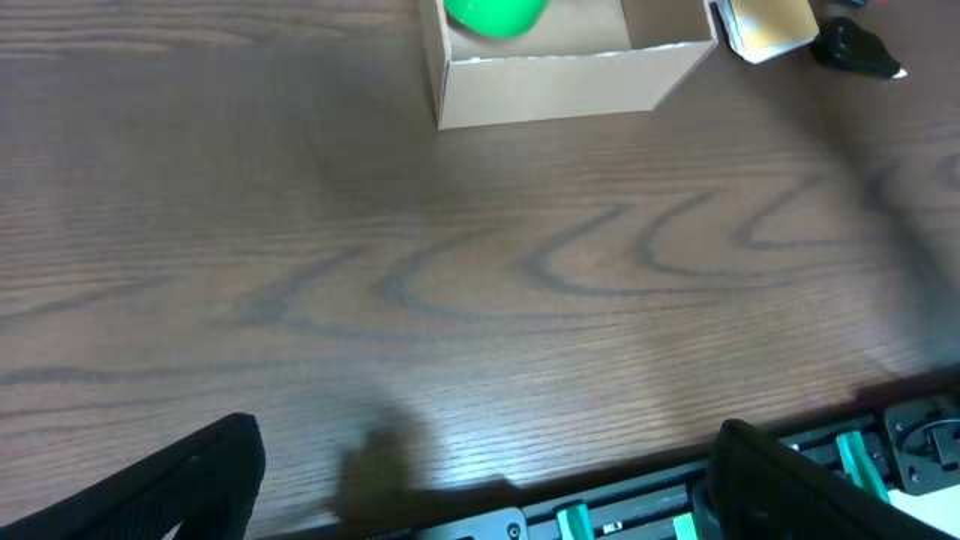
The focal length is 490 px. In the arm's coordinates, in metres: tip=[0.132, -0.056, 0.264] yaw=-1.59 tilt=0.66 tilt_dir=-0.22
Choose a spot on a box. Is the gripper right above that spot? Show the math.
Box: at (618, 75)
Going straight down, the gripper lands at: (425, 382)
Gap right in the image ≈ 0.126 m
Gap up in the image ≈ 0.217 m
Image right, in the arm's axes = (cos(yaw), sin(yaw)) = (cos(-1.59), sin(-1.59)) = (-0.019, -1.000)
Image up, in the arm's axes = (-sin(yaw), cos(yaw)) = (1.000, -0.019)
Move = gap right × image right + gap up × image up = 0.126 × (-0.019, -1.000) + 0.217 × (1.000, -0.019) = (0.215, -0.130) m
New position = tip + move = (0.132, -0.056) + (0.215, -0.130) = (0.347, -0.186) m
Length of the move = √(0.215² + (-0.130)²) = 0.251 m
Lined up (within 0.02 m)? 0.251 ≥ 0.02, so no
